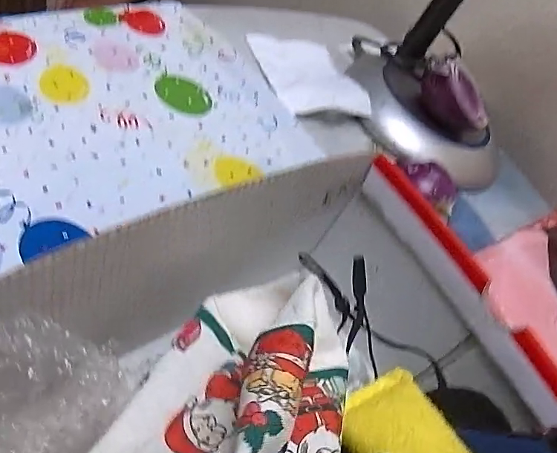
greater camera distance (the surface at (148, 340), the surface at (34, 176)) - The surface at (34, 176).
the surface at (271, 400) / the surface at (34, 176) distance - 24.9 centimeters.
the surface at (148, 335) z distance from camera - 26.8 centimeters.
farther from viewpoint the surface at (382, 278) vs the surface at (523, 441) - The surface at (382, 278).
